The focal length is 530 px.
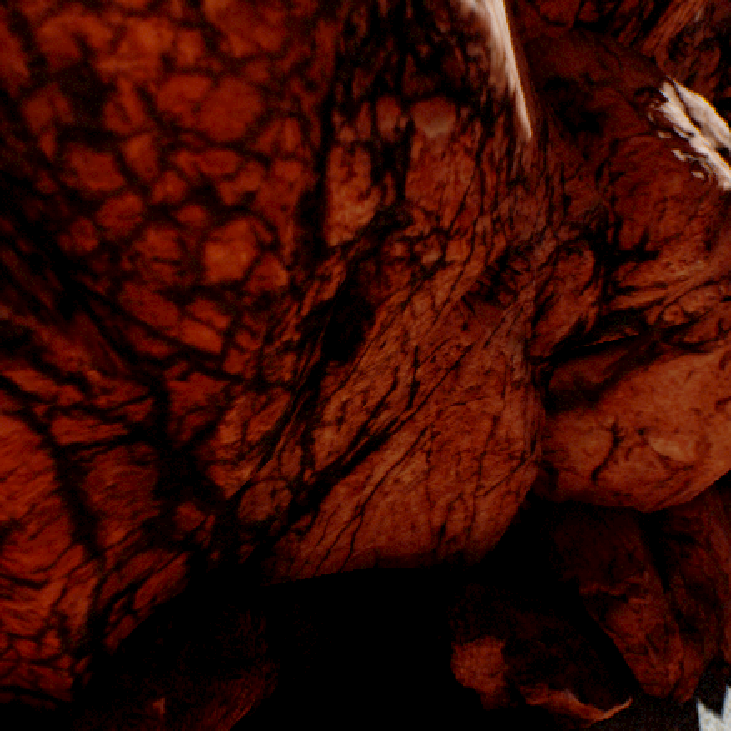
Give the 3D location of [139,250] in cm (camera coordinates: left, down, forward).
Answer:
(222, -112, 516)

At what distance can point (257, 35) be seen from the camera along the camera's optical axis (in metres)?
4.62

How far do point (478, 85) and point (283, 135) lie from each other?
3.00 m

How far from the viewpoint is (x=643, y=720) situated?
1700cm

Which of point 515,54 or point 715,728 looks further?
point 715,728

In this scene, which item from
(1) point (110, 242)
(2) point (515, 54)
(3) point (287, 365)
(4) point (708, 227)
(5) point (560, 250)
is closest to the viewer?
(1) point (110, 242)

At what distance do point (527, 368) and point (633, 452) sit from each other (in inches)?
350

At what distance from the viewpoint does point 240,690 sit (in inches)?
332

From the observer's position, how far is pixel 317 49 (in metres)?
4.83

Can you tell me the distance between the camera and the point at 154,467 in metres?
6.44

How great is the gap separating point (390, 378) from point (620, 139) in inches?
386

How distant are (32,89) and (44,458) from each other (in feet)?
11.6

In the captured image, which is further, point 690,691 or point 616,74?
point 690,691

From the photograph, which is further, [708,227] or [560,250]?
[708,227]

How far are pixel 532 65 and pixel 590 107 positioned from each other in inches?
74.3

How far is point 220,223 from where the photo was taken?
512 cm

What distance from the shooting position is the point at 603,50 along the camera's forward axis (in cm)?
1464

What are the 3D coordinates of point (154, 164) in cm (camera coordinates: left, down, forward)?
(195, -185, 488)

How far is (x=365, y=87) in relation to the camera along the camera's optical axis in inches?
207

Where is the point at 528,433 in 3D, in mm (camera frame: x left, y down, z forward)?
(-4378, 1850, 14460)

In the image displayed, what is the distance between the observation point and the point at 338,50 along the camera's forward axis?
16.2ft

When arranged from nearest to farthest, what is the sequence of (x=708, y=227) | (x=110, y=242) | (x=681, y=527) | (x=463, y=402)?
(x=110, y=242) → (x=463, y=402) → (x=708, y=227) → (x=681, y=527)

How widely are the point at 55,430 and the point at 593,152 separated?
1423cm
